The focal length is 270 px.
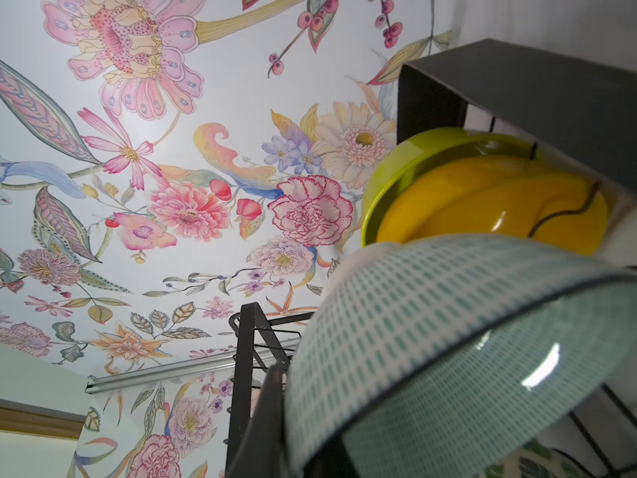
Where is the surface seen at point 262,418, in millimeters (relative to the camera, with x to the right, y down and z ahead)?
(-15, 44, 70)

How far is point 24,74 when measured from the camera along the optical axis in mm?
226

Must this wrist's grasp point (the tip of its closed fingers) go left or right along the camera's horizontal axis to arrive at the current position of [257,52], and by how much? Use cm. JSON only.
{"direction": "left", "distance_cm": 5.1}

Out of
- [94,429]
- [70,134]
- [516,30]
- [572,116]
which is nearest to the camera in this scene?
[572,116]

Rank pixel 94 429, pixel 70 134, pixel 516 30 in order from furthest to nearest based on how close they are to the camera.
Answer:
pixel 94 429
pixel 70 134
pixel 516 30

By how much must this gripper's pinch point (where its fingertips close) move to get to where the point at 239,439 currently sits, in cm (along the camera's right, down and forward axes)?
(-5.2, 10.2, 11.6)

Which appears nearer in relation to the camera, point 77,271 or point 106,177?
point 106,177

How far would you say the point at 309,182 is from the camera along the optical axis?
1.268ft

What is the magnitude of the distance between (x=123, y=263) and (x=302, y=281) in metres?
0.339

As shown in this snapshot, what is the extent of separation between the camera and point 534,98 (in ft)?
0.342

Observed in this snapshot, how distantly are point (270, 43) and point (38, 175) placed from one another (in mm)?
330

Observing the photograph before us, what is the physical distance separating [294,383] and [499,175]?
0.119 metres

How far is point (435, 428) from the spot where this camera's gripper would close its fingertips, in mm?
77

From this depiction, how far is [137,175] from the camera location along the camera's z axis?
1.074 ft

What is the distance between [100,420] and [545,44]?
111.8 centimetres

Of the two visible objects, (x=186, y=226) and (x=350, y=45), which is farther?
(x=186, y=226)

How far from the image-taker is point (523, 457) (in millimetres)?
165

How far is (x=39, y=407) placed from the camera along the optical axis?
4.667 ft

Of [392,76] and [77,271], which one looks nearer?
[392,76]

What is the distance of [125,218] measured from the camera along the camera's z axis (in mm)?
374

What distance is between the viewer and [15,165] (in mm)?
285

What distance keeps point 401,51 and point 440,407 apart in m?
0.295

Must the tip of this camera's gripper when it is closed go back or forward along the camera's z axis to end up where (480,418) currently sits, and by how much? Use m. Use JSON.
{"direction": "forward", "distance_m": 0.030}

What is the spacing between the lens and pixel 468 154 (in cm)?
14.6

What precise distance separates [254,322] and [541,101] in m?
0.266

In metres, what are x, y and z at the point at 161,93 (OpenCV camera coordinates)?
(-0.170, -0.148, 0.266)

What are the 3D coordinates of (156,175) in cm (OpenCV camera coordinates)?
(-21.9, -8.0, 33.4)
